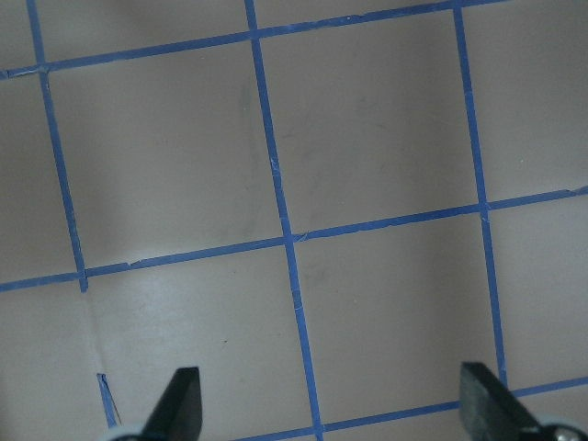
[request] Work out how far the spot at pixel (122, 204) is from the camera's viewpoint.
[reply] around 0.494 m
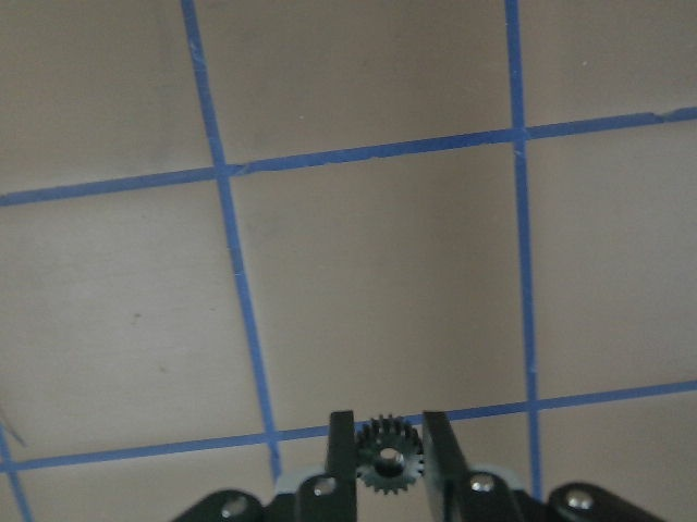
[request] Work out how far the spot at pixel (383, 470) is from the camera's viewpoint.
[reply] around 0.159 m
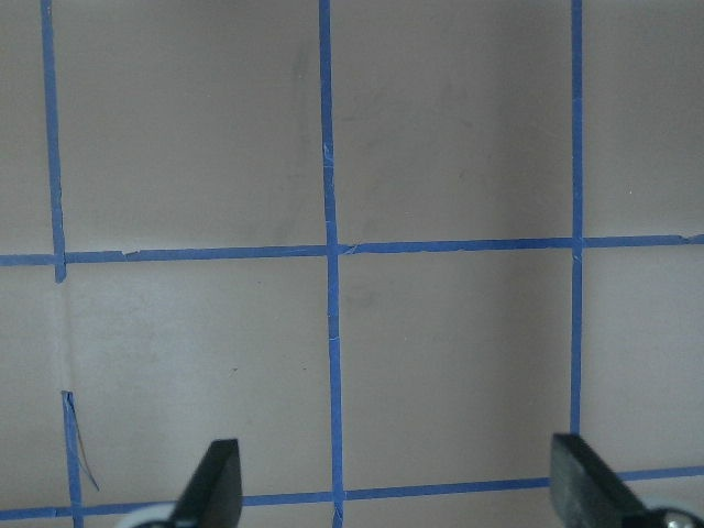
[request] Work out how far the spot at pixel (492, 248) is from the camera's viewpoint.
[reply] around 0.489 m
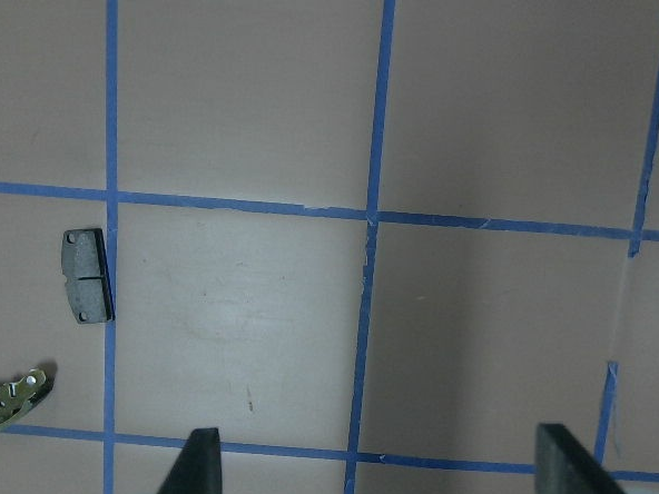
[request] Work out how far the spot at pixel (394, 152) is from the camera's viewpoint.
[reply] around 0.465 m
